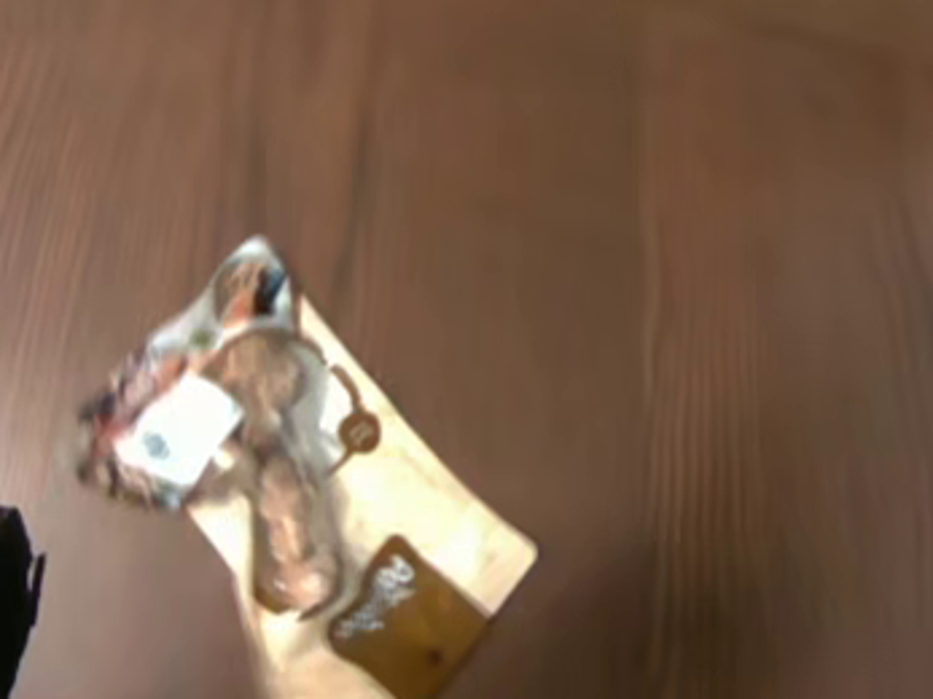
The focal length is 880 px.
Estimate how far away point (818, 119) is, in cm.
64.7
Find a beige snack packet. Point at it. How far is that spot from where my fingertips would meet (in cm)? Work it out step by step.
Where the fingertips would meet: pixel (435, 563), depth ≈ 9.5 cm
Beige snack packet: pixel (243, 428), depth ≈ 41.4 cm
Forward = object depth - fingertip depth = 41.4 - 9.5 = 31.9 cm
Right of the fingertips ≈ -9.4 cm
Down from the fingertips ≈ 4.9 cm
Total distance = √(forward² + right² + down²) = √(31.9² + (-9.4)² + 4.9²) = 33.6 cm
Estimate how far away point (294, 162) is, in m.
0.51
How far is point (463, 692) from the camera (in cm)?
44.9
